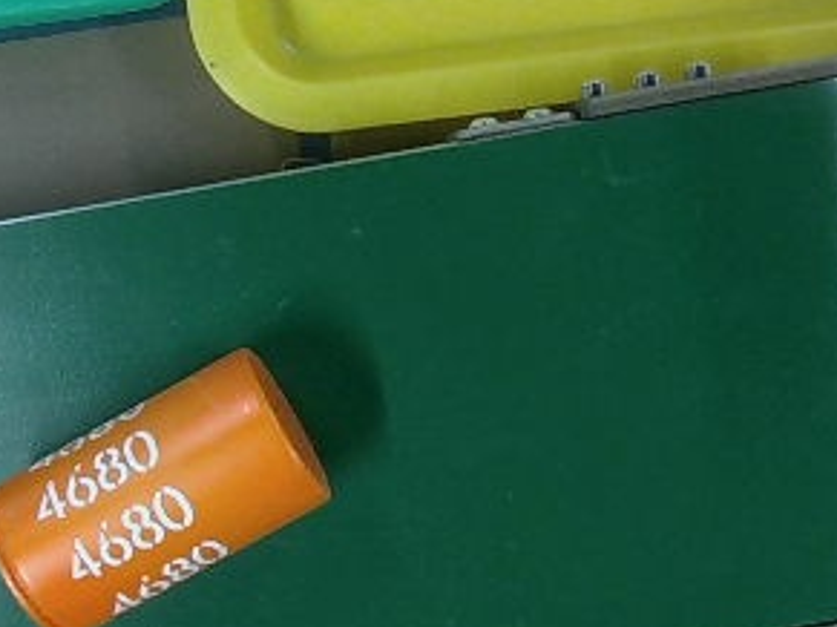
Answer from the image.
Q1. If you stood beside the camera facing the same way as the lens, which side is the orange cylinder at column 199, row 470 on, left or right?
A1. Left

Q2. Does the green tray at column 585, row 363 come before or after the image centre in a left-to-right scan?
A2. After

